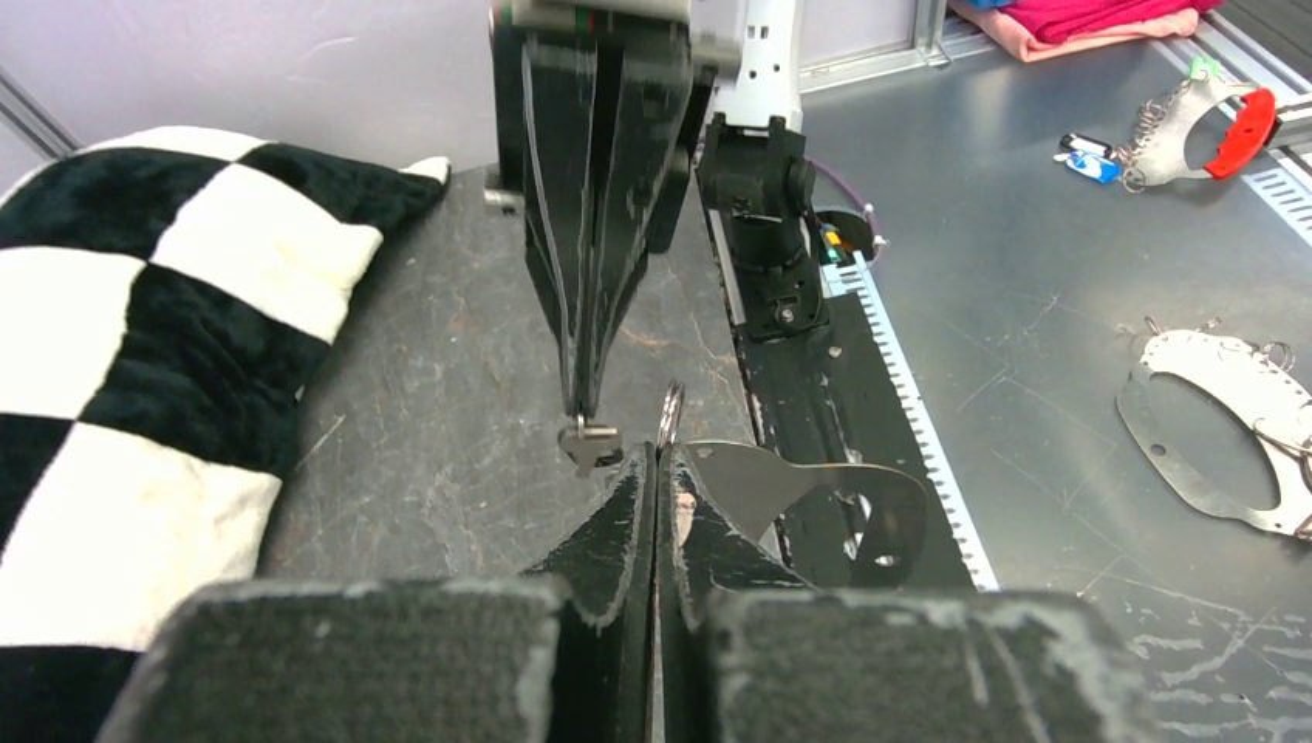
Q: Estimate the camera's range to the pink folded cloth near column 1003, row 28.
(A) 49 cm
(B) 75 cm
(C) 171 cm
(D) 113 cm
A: B
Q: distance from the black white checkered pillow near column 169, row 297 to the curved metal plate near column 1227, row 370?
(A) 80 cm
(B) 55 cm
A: A
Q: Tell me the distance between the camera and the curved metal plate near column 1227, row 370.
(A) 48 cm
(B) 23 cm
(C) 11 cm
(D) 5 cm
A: A
